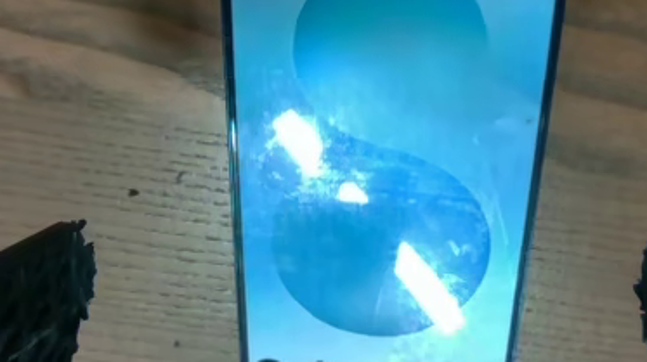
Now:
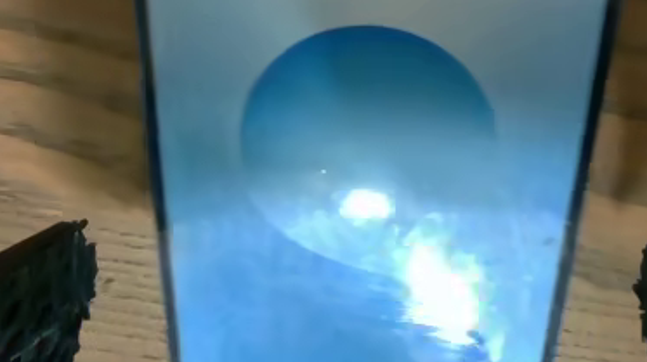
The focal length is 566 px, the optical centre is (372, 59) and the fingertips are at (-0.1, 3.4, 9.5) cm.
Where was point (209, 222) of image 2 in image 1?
[269, 119]
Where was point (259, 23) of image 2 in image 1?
out of view
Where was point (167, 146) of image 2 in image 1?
[239, 57]
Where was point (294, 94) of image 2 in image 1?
[335, 9]
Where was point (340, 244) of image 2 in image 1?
[369, 128]
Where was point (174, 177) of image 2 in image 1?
[243, 83]
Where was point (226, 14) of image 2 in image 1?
out of view
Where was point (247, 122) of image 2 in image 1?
[299, 32]
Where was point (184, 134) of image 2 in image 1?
[252, 45]
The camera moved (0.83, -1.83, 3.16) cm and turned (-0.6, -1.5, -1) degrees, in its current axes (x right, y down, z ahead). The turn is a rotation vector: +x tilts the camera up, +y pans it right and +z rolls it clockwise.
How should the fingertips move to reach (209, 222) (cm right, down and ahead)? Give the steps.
Match in image 1: (269, 119)
Lens distortion: small
Corrected for the turn = (269, 119) rotated by (0.6, 1.5, 1) degrees = (283, 111)
Disparity in y = 111 - 222 = -111 px
Pixels from centre = 111 - 59 = 52 px
Depth = (focal length × move down - pixels from centre × move ahead) / disparity = (566 × (-1.83) - 52 × 3.16) / (-111) = (-1035.78 - 164.32) / (-111) = -1200.1 / (-111) = 10.8 cm
Right of the camera = (x - centre x) × depth / focal length = (209 - 372) × 10.8 / 566 = -3.1 cm
Down from the camera = (y - centre y) × depth / focal length = (222 - 59) × 10.8 / 566 = 3.1 cm
Offset = (right, down, depth) - fingertips = (-3.1, 3.1, 10.8) - (-0.1, 3.4, 9.5) = (-3.0, -0.3, 1.3) cm
Is that point where the fingertips would close? maybe
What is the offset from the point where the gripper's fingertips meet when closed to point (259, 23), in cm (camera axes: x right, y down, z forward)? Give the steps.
Match in image 1: out of view, so can't triangulate
Depth ≈ 8.7 cm
Right of the camera = (x - centre x) × depth / focal length = (259 - 372) × 8.7 / 566 = -1.7 cm
Down from the camera = (y - centre y) × depth / focal length = (23 - 59) × 8.7 / 566 = -0.6 cm
Offset = (right, down, depth) - fingertips = (-1.7, -0.6, 8.7) - (-0.1, 3.4, 9.5) = (-1.6, -4.0, -0.8) cm
Is that point where the fingertips would close? no
